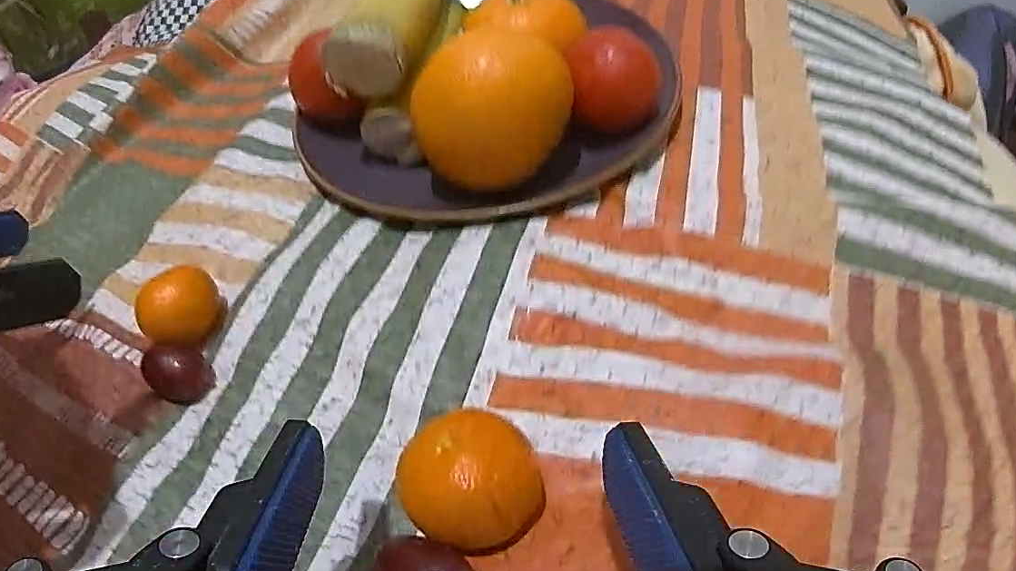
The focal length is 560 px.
Prompt: is the plate @ [372, 185] down or up from the small orange @ [468, 476] in the frame
[A] down
[B] up
Response: B

Prompt: Tell me whether the red tomato @ [614, 71] has to head closer to the camera or farther from the camera to reach the small orange @ [468, 476].
[A] farther
[B] closer
Response: B

Prompt: Given the plate @ [372, 185], is the red tomato @ [614, 71] left or right of it in the image?
[A] right
[B] left
Response: A

Prompt: Is the small orange @ [468, 476] narrow enough to go between the gripper's fingers at their full opening of 6.5 cm?
[A] No
[B] Yes
Response: B

Prompt: Compared to the red tomato @ [614, 71], which way vertically is the plate @ [372, 185] in the image, down or up?
[A] down
[B] up
Response: A

Prompt: If the plate @ [372, 185] were pushed to the small orange @ [468, 476], would it move closer to the viewer or farther from the viewer?
[A] closer
[B] farther
Response: A

